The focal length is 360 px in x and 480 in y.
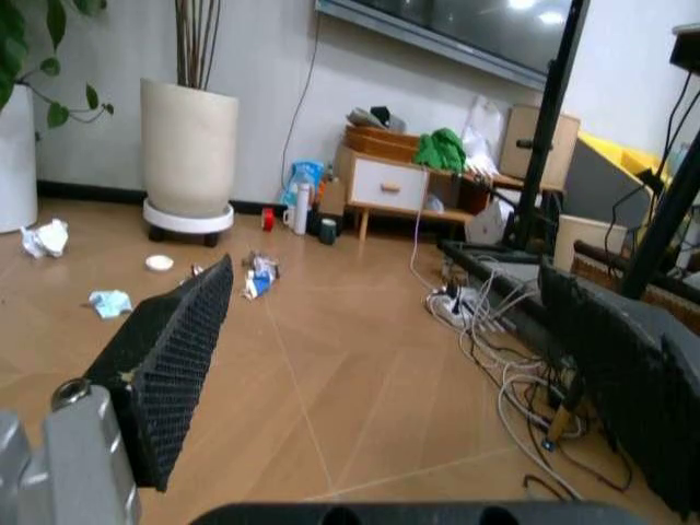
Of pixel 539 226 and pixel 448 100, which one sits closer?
pixel 539 226

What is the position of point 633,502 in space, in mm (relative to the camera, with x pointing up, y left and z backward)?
(-405, -650, -791)

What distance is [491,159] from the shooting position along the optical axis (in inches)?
99.79

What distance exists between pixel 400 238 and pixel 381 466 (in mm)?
1560

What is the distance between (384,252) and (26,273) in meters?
1.49

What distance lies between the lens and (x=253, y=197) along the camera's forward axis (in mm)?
2027

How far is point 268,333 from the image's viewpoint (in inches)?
42.87

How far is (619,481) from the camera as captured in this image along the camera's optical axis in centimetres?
83.3

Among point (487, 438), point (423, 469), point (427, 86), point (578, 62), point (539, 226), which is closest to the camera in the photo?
point (423, 469)

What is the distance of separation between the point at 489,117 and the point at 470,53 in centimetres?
45.3

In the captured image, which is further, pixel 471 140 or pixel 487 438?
pixel 471 140

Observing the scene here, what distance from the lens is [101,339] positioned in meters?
0.92

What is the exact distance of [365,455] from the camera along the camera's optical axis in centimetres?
77.0

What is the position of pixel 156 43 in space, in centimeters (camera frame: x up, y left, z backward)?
(81.1, 93.1, -170.1)

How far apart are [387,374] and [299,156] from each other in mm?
1327

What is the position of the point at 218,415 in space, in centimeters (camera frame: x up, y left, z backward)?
(-25.2, 29.0, -78.5)

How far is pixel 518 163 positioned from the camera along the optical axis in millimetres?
2486

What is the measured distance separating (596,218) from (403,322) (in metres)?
1.84

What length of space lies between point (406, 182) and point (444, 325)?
0.84m

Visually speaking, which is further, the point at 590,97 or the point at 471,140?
the point at 590,97

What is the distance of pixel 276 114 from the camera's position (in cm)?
196.8

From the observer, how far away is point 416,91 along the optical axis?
7.363ft

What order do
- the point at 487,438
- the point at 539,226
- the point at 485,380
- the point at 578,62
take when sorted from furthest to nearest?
the point at 578,62 → the point at 539,226 → the point at 485,380 → the point at 487,438
